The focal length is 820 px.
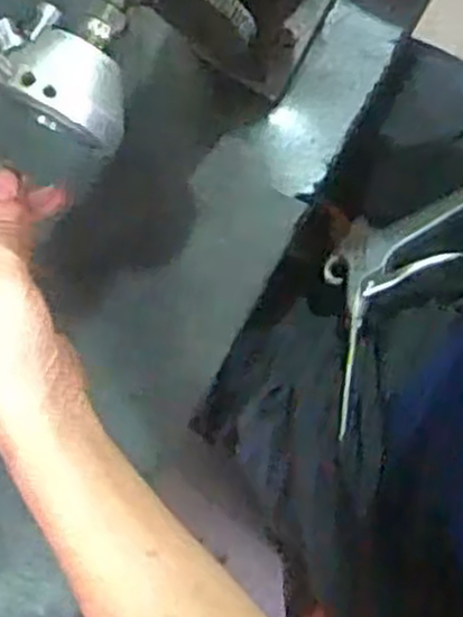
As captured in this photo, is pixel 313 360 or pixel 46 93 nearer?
pixel 46 93

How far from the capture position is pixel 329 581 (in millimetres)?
541

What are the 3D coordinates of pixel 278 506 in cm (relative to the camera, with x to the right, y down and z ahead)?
(3.3, 13.7, 57.7)

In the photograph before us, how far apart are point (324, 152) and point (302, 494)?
232 mm

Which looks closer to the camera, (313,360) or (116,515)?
(116,515)

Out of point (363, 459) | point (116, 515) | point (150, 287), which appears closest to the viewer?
point (116, 515)

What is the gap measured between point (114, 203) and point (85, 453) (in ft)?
0.565

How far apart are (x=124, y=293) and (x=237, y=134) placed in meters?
0.115

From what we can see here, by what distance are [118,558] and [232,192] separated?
224 millimetres

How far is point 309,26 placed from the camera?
48.5 centimetres

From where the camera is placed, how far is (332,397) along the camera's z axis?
577 millimetres

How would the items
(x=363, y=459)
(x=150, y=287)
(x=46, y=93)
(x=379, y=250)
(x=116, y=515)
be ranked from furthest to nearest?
(x=379, y=250) > (x=363, y=459) > (x=150, y=287) > (x=116, y=515) > (x=46, y=93)

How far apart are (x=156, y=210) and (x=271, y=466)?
0.665 ft

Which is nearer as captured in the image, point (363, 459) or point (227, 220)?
point (227, 220)

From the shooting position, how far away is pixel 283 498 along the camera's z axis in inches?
22.52

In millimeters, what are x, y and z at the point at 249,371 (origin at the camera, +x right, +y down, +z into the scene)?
(13, 45, 594)

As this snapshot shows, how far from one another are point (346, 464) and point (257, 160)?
0.688 feet

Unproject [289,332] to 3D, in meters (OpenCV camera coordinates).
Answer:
(0.043, 0.018, 0.606)

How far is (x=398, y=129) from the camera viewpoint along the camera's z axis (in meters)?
0.594

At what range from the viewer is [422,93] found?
0.591m

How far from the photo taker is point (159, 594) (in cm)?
34.0

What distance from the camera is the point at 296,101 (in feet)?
1.600

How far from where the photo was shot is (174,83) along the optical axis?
48.4cm
